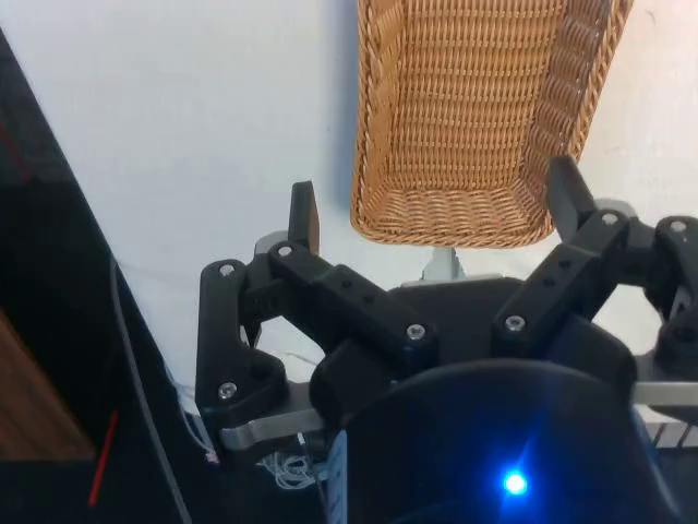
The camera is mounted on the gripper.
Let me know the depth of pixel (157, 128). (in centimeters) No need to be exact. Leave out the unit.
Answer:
62
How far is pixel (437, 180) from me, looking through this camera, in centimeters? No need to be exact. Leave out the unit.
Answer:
65
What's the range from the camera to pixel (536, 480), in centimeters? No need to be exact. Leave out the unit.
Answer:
10
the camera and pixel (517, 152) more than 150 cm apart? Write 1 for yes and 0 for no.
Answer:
0
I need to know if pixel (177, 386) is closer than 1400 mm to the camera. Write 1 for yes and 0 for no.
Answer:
1
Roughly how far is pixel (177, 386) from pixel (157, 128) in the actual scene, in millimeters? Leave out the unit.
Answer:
433
